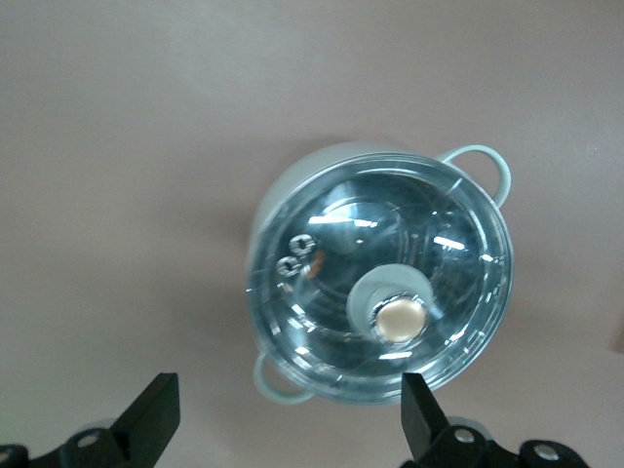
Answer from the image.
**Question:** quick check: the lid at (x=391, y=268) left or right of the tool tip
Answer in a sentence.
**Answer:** To line up with the lid at (x=391, y=268), the gripper must shift right.

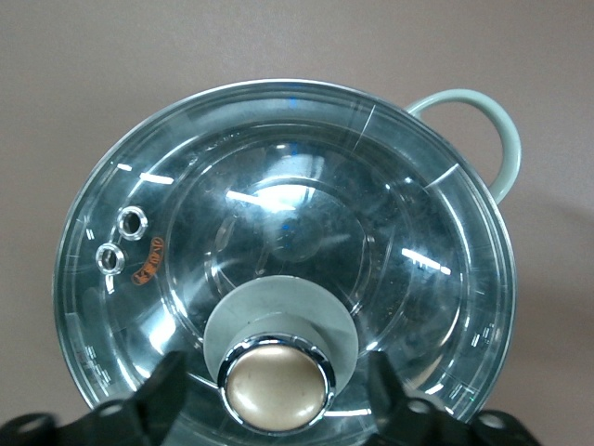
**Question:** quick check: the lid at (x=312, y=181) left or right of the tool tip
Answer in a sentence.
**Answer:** To line up with the lid at (x=312, y=181), the gripper must shift right.

